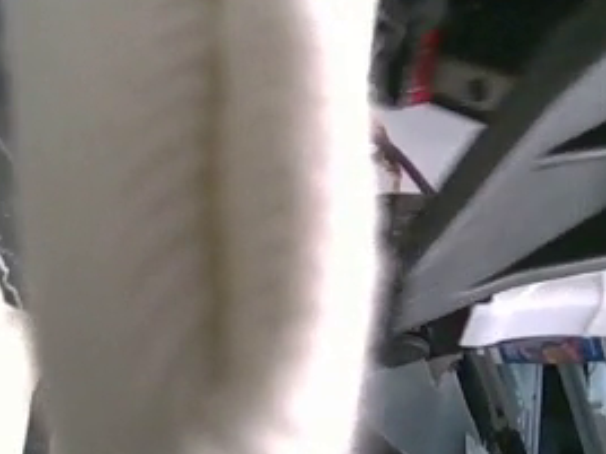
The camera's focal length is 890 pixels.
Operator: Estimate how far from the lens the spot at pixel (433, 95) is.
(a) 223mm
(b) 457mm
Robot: (a) 223mm
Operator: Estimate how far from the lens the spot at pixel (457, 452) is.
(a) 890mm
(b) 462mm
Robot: (a) 890mm
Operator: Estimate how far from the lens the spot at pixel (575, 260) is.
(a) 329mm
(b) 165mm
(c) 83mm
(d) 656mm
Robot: (b) 165mm
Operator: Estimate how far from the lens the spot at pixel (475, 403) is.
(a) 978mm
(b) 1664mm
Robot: (a) 978mm
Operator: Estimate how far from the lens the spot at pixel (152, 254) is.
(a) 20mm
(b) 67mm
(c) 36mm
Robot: (b) 67mm
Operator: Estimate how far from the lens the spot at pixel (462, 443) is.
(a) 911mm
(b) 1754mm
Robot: (a) 911mm
